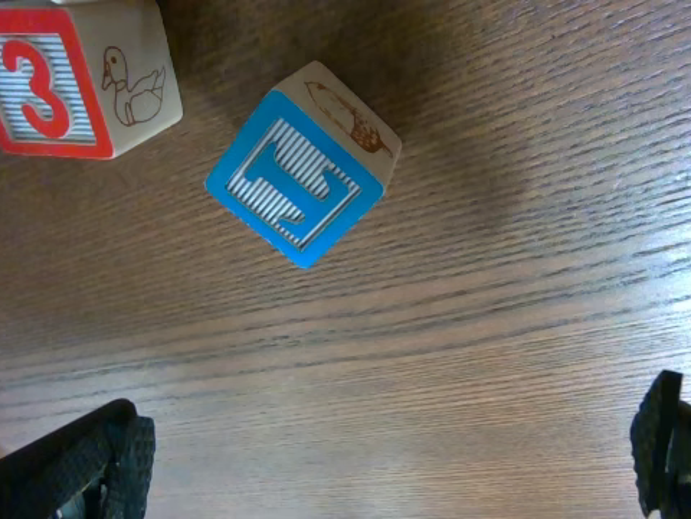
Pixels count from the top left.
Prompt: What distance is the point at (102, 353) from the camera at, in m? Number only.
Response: 0.198

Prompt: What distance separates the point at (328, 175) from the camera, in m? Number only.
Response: 0.095

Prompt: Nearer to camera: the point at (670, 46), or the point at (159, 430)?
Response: point at (670, 46)

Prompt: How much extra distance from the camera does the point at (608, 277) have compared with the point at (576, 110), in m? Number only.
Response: 0.021

